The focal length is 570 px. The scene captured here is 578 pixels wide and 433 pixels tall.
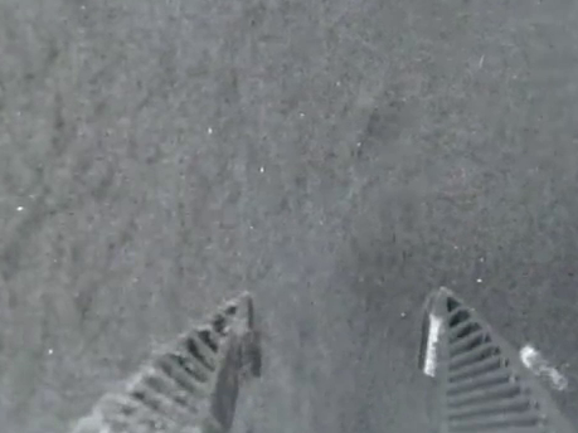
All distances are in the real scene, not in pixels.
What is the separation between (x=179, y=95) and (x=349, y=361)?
8.9 cm

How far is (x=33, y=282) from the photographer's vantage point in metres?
0.165

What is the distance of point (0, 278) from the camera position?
0.545ft

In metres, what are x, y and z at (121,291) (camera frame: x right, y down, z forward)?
(-0.047, 0.021, 0.162)

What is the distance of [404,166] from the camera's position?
0.157 metres

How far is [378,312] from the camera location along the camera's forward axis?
153 mm

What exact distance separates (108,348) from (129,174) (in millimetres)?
49

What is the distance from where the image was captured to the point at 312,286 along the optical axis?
156mm

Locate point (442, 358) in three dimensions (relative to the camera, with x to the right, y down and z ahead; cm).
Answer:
(2.9, 2.7, 10.6)

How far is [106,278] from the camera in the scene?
16.2 cm

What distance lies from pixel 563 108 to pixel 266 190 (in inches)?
3.28

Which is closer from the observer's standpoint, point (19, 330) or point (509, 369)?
point (509, 369)

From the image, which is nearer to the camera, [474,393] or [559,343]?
[474,393]

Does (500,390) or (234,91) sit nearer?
(500,390)

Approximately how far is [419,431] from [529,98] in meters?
0.094

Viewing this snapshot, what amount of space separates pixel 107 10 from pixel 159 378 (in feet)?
0.382

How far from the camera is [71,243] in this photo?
16.5 centimetres

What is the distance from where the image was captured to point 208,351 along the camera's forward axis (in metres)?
0.109

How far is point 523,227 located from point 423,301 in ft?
0.109

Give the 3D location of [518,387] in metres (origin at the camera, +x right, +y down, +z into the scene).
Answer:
(0.040, 0.030, 0.097)

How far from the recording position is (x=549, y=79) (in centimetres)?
15.5
